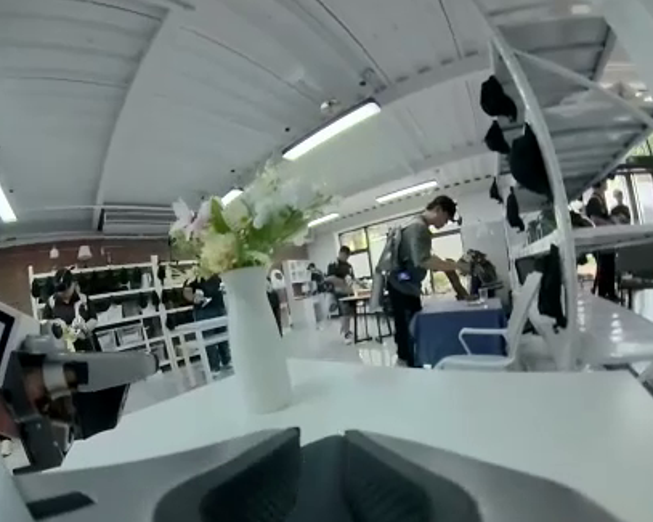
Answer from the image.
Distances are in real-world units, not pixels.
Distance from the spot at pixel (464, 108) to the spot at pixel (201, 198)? roughly 4.4 m
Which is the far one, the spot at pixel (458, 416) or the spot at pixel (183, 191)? the spot at pixel (183, 191)
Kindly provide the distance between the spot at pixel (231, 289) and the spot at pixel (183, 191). roughly 4.3 m
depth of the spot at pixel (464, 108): roughly 2.8 m
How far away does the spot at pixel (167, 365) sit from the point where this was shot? roughly 3.6 m
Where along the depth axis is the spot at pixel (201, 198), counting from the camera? roughly 4.2 m
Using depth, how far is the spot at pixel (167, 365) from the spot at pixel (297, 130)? roughly 4.3 m
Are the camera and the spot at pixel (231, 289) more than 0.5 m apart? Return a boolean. false
